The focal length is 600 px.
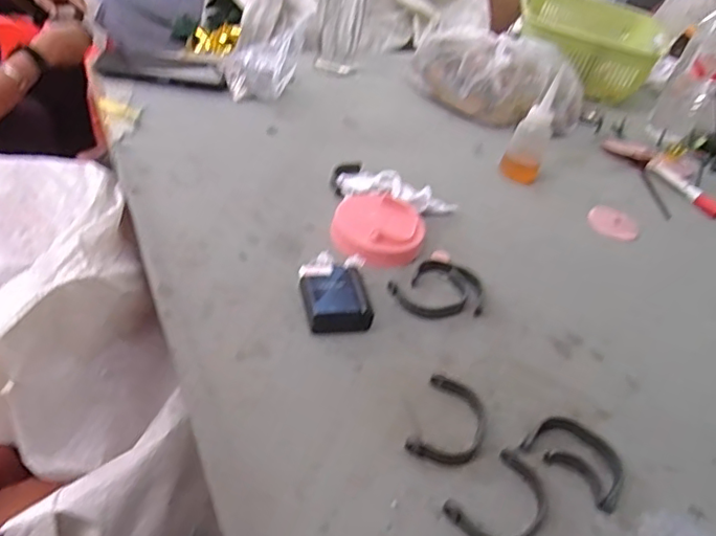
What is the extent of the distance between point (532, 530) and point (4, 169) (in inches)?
22.90

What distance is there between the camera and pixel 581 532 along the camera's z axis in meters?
0.421

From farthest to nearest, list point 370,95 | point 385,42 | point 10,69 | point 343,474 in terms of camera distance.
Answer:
point 385,42
point 10,69
point 370,95
point 343,474

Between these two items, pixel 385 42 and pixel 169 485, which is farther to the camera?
pixel 385 42

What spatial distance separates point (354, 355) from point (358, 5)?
0.543m

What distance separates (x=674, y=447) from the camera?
0.486m

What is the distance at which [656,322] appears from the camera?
59.6cm

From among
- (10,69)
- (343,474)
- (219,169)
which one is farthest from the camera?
(10,69)

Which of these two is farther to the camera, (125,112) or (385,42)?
(385,42)

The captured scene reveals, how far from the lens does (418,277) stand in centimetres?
58.0

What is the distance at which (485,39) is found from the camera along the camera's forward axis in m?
0.875

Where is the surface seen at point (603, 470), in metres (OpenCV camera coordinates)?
(0.187, 0.154, 0.455)

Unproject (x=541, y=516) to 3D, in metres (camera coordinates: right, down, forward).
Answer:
(0.129, 0.175, 0.421)

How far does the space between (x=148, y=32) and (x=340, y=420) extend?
1280 millimetres

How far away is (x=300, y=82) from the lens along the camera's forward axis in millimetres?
862

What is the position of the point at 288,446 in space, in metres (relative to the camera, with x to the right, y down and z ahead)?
(-0.050, 0.128, 0.427)

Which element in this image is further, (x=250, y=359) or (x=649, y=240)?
(x=649, y=240)

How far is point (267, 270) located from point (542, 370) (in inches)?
10.44

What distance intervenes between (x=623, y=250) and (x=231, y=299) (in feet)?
1.481

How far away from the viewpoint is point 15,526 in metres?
0.410

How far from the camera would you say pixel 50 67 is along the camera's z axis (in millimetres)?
1139

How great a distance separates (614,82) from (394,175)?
1.663ft

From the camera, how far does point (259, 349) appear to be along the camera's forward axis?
492mm
